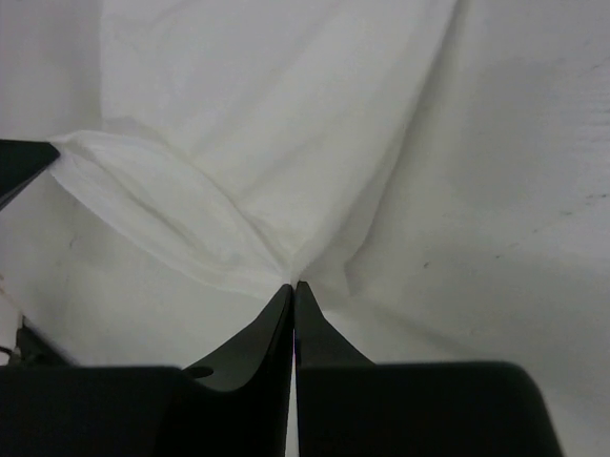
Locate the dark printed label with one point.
I can't answer that: there isn't a dark printed label in the photo.
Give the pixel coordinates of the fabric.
(286, 120)
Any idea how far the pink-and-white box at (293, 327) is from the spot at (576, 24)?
I can't tell, because I don't see any pink-and-white box.
